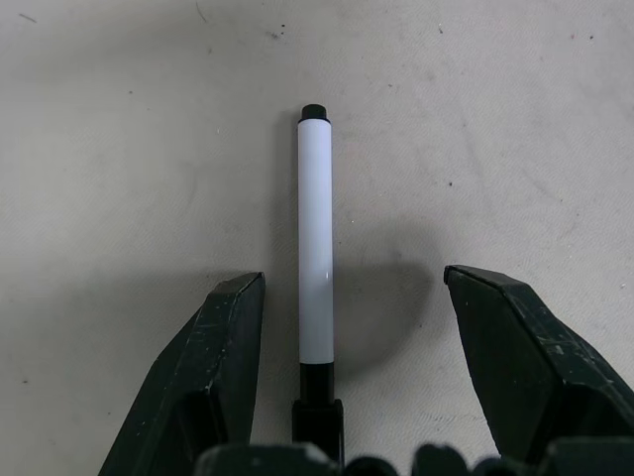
[request] Find the depth of point <512, 249>. Measure in inches.
[reply] Close to 4.5 inches.
[request] what is distance of the black cap near <318, 420> to the camera
Measure in inches.
[reply] Maybe 3.8 inches.
[request] From where this photo was taken, how far away is point <15, 353> in inches?
[reply] The depth is 4.0 inches.
